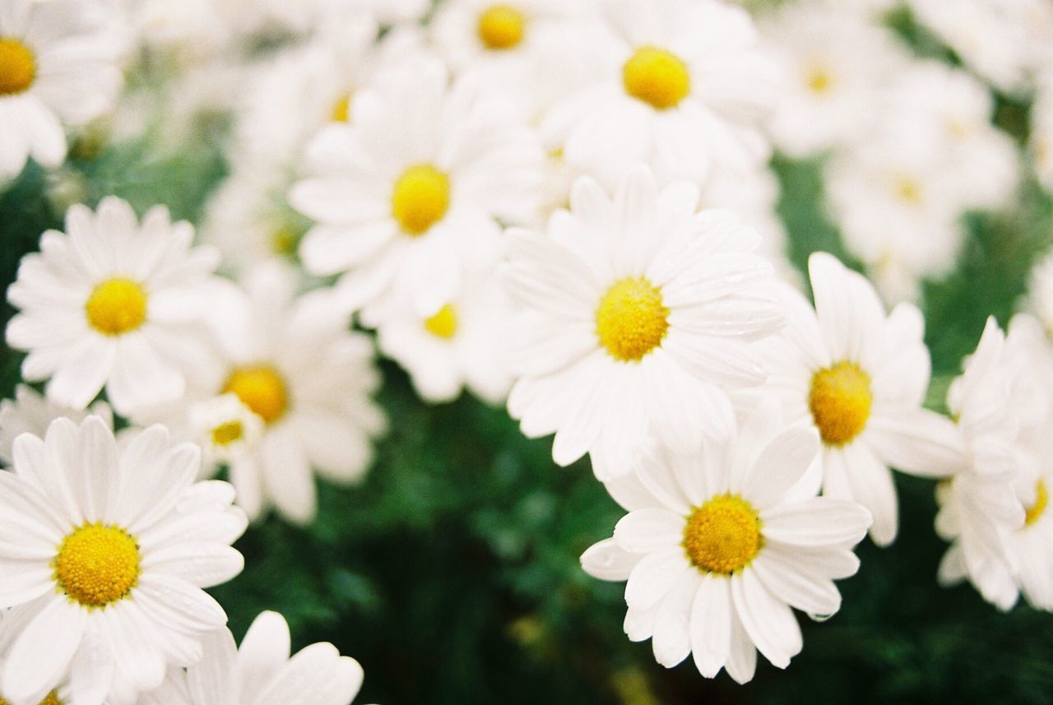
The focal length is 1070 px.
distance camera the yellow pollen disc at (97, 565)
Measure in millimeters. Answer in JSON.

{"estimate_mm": 183}

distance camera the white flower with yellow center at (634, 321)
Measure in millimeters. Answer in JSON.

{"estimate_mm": 191}

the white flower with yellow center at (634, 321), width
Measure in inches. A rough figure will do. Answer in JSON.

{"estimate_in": 2}

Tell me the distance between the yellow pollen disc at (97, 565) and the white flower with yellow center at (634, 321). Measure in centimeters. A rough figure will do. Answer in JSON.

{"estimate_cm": 10}

